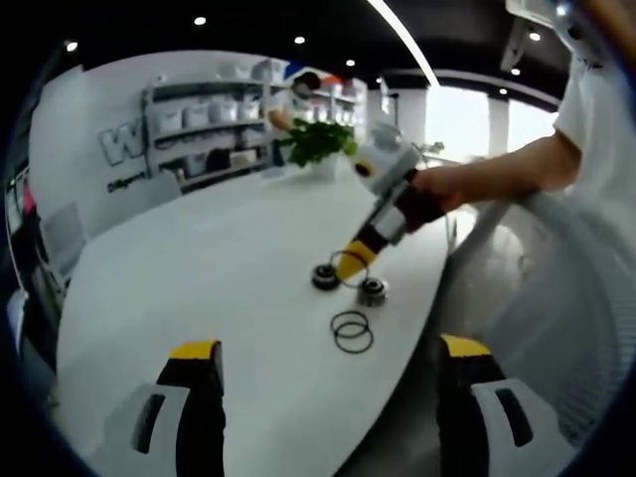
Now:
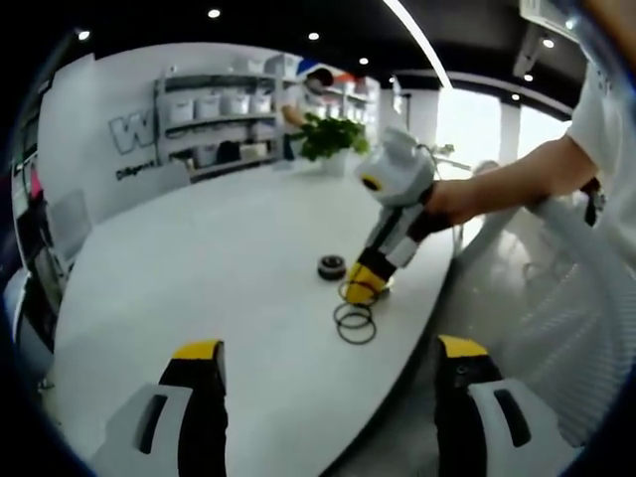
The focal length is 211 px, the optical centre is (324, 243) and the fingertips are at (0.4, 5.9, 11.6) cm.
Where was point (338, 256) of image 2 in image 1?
[332, 266]
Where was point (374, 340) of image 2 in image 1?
[371, 348]
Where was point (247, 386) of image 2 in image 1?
[248, 394]
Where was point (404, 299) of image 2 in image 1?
[401, 302]
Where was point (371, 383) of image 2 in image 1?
[371, 390]
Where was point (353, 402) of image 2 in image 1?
[354, 410]
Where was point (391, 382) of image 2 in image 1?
[390, 388]
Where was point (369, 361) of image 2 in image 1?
[368, 368]
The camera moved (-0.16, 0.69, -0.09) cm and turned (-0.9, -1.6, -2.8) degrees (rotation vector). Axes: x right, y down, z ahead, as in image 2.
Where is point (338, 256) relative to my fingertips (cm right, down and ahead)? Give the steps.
Match in image 1: (332, 266)
Lens distortion: small
Corrected for the turn = (332, 266) rotated by (0.9, 1.6, 2.8) degrees = (337, 263)
Disparity in y = 263 - 256 = 7 px, too small to triangulate
Depth by eye: about 31.3 cm
Right of the camera = (x - centre x) * depth / focal length = (338 - 324) * 31.3 / 211 = 2.1 cm
Down from the camera = (y - centre y) * depth / focal length = (256 - 243) * 31.3 / 211 = 1.9 cm
Offset = (right, down, depth) - fingertips = (2.1, 1.9, 31.3) - (0.4, 5.9, 11.6) = (1.7, -4.0, 19.7) cm
Would closing now pinch that exact spot? no
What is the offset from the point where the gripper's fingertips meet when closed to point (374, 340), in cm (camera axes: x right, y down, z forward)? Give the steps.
Match in image 1: (371, 348)
Lens distortion: too large to triangulate
Depth by eye: about 20.7 cm
Right of the camera: about 5.3 cm
Down from the camera: about 10.4 cm
Offset = (right, down, depth) - fingertips = (5.3, 10.4, 20.7) - (0.4, 5.9, 11.6) = (4.9, 4.5, 9.1) cm
Would closing now pinch that exact spot? no
